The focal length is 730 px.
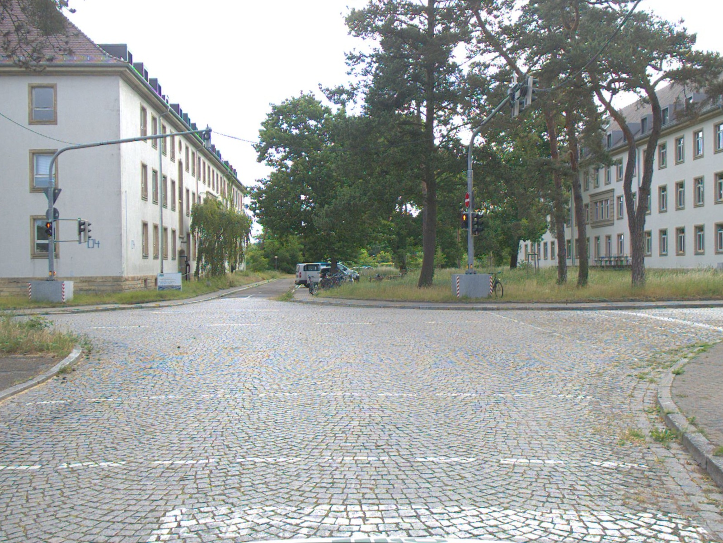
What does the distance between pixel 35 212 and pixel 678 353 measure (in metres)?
35.7

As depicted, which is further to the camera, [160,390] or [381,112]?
[381,112]

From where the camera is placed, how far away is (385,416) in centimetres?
743

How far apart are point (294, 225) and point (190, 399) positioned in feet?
133

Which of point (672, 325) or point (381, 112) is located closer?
point (672, 325)

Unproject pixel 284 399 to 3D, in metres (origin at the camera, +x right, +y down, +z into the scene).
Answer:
(-0.89, 1.40, 8.42)

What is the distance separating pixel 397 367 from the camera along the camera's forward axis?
36.2 feet

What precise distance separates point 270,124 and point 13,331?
39.8 m

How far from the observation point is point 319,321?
20.2m

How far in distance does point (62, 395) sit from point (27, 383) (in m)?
0.89

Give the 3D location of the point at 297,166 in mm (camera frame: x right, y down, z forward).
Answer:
(-4211, -6546, 47705)

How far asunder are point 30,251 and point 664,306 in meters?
32.1

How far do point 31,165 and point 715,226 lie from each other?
153ft

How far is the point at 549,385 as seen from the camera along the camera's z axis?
9508 millimetres

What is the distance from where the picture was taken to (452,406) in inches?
317

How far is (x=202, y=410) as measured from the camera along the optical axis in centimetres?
788

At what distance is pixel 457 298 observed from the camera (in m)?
29.5

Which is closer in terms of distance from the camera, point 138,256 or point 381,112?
point 381,112

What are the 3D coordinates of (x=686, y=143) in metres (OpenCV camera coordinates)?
(25.74, -9.66, 58.18)

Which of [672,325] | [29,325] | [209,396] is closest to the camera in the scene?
[209,396]

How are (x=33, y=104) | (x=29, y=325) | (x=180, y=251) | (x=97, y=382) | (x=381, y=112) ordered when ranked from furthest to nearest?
(x=180, y=251), (x=33, y=104), (x=381, y=112), (x=29, y=325), (x=97, y=382)

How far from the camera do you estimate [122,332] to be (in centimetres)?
1764

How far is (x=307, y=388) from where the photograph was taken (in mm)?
9081
